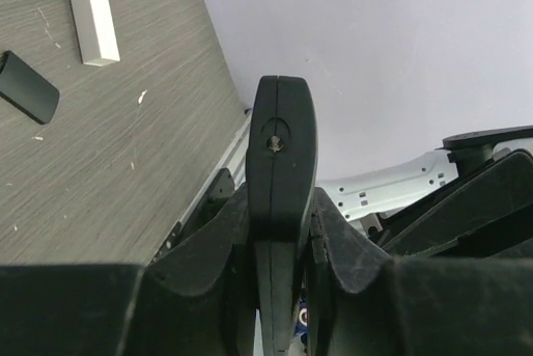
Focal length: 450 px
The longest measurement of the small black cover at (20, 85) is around 5 centimeters.
